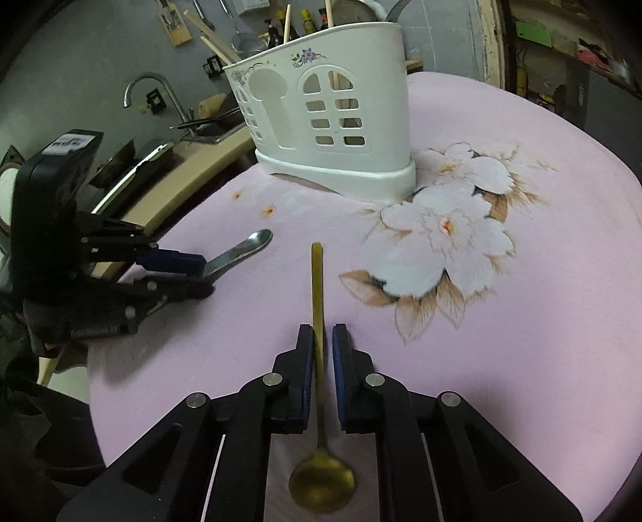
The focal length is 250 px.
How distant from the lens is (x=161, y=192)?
0.349 m

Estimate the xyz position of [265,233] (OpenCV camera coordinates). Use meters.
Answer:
(-0.042, -0.027, 0.189)

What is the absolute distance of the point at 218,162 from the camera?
340 millimetres

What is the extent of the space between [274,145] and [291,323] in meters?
0.157

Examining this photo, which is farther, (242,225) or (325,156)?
(242,225)

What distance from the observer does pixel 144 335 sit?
6.36 inches

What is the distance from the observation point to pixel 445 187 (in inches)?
6.47

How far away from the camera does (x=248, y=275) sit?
16.8cm

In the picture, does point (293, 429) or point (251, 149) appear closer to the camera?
point (293, 429)

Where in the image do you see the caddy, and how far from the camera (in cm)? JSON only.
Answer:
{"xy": [329, 112], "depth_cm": 13.9}

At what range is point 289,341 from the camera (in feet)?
0.430

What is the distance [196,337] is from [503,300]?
19.2cm

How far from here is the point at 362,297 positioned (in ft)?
0.438

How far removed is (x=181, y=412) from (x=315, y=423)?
6.6 cm

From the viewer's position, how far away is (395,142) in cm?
14.6

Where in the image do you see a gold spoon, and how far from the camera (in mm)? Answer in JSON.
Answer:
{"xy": [317, 289], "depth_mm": 145}

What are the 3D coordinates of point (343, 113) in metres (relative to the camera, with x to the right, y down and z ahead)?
(0.016, -0.099, 0.135)

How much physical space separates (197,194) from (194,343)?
28.3cm

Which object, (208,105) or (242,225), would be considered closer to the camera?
(242,225)

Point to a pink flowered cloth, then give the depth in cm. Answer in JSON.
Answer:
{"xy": [521, 321], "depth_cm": 9.8}
